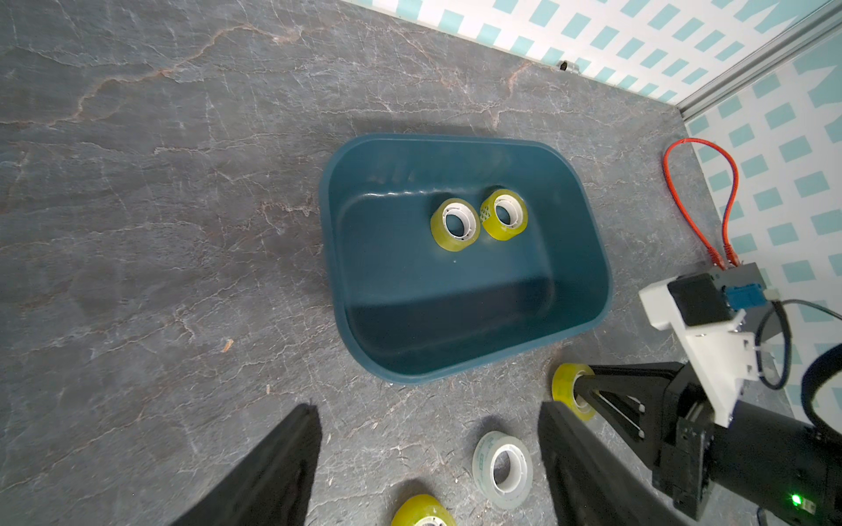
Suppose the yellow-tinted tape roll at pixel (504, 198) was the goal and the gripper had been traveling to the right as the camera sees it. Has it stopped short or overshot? Stopped short
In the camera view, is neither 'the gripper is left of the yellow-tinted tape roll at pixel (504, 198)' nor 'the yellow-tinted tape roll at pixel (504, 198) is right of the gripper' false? Yes
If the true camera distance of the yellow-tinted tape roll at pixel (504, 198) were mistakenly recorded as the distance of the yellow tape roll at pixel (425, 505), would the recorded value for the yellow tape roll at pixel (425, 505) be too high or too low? Too high
